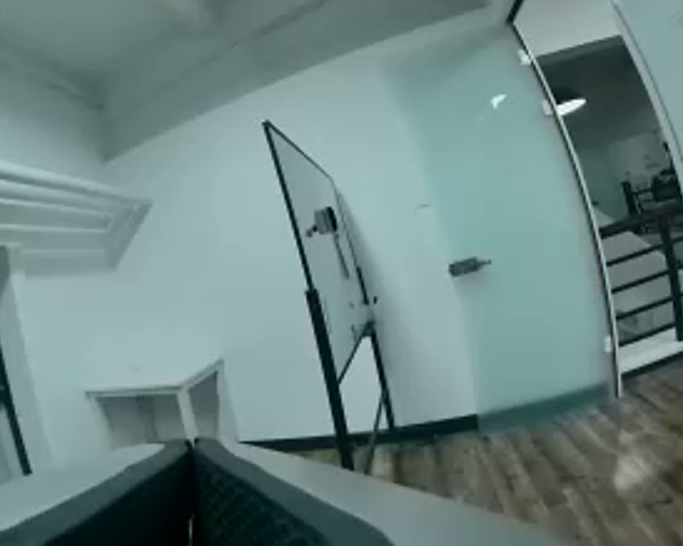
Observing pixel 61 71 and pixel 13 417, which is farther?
pixel 61 71

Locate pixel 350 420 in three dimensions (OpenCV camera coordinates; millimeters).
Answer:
(94, 985, 2565)

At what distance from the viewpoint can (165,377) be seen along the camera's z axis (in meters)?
2.227

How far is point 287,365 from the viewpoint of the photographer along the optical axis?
259.9cm

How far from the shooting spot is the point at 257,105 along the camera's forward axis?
252.0 centimetres

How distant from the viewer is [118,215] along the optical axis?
8.793 ft

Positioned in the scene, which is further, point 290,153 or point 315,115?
point 315,115

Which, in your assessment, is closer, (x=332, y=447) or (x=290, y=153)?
(x=290, y=153)

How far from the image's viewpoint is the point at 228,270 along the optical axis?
2618 mm

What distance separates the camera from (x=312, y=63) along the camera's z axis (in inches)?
99.67

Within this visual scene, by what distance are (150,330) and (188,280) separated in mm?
548

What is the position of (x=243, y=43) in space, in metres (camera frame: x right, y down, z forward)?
(-0.645, -1.785, 2.584)

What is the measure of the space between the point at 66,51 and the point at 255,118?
5.431 ft

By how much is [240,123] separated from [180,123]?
21.59 inches

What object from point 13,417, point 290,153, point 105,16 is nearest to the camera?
point 290,153

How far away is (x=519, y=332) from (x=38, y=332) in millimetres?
2971

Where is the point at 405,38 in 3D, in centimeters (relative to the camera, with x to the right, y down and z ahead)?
(50.8, -150.8, 236.4)

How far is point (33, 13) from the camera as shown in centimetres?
163.7

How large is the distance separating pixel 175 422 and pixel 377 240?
210.5 centimetres

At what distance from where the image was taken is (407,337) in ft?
8.133

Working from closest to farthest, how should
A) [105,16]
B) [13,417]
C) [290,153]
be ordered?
[290,153], [13,417], [105,16]

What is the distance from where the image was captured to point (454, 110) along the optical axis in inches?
92.40

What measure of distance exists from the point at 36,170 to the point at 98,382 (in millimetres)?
1563
